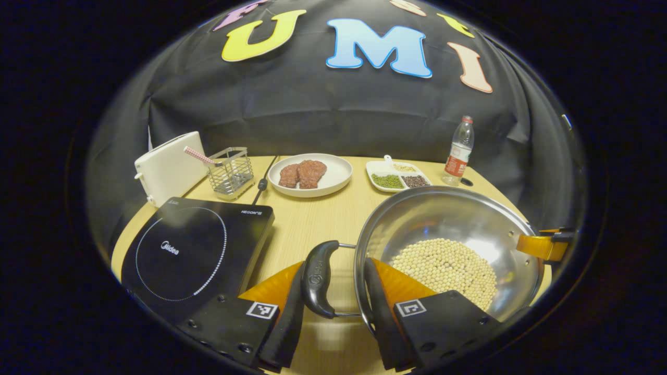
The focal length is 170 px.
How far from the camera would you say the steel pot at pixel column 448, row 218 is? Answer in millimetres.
About 220mm from the camera.
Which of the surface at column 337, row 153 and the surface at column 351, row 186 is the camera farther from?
Farther: the surface at column 337, row 153
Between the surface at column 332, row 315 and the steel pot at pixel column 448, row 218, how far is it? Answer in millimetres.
That's roughly 238mm.
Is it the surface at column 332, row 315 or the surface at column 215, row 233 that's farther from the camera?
The surface at column 215, row 233.
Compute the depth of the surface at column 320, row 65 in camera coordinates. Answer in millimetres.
Roughly 392mm.
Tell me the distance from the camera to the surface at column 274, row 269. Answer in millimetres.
The surface at column 274, row 269 sits about 216mm away.
